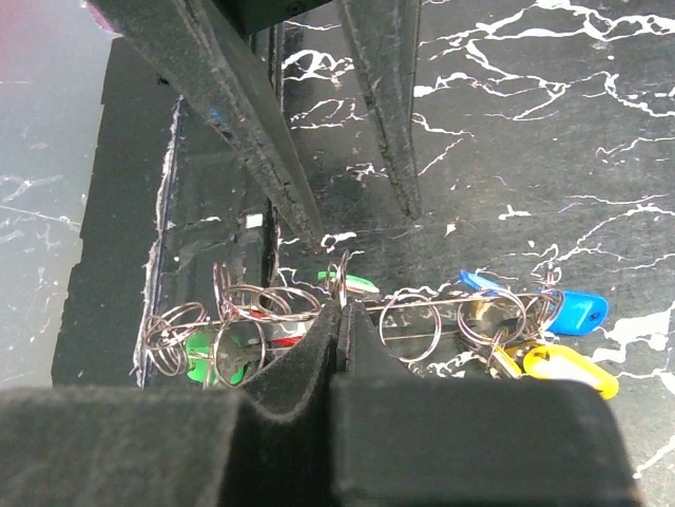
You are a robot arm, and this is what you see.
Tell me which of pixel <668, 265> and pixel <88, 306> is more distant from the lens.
pixel <88, 306>
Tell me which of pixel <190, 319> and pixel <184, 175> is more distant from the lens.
pixel <184, 175>
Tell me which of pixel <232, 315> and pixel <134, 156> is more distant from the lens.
pixel <134, 156>
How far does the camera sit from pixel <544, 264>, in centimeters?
22.9 cm
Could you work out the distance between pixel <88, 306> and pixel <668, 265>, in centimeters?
31.3 cm
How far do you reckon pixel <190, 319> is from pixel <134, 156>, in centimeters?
12.4 cm
